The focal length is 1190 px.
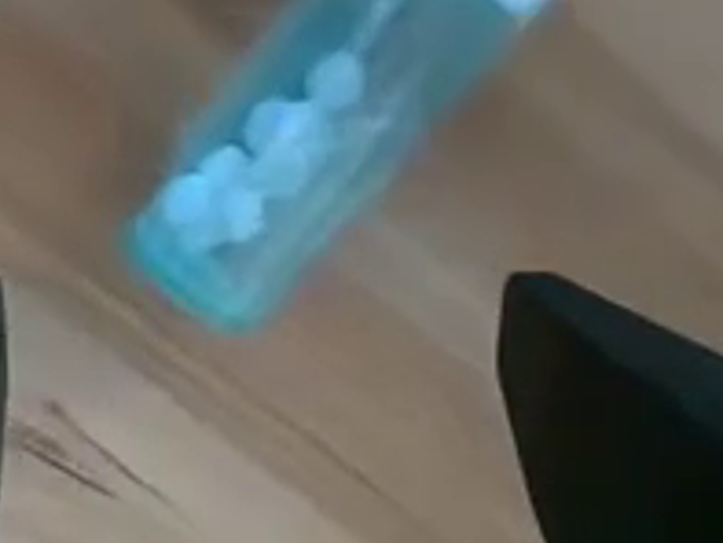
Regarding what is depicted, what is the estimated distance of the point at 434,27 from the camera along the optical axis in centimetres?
16.4

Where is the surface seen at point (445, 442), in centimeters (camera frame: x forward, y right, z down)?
(18.8, 1.2, 2.5)

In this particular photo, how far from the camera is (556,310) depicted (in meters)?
0.101

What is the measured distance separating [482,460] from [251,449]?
36 mm

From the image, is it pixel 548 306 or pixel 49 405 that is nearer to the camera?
pixel 548 306

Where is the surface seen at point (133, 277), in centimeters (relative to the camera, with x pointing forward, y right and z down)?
(16.7, -3.3, 0.1)

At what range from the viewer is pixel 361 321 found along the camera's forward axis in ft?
0.583

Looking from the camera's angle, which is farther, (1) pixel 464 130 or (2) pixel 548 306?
(1) pixel 464 130

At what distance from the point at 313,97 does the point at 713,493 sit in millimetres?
96

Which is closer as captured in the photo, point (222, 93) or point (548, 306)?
point (548, 306)

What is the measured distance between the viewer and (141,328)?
0.170m

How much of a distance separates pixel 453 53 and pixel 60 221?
0.194 feet

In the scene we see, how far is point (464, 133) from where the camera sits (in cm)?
17.2

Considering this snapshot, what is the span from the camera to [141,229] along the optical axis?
0.165 m

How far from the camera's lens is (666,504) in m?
0.086

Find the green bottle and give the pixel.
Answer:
[339,97]

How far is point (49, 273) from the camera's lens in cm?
16.4

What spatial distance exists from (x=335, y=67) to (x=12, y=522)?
82mm
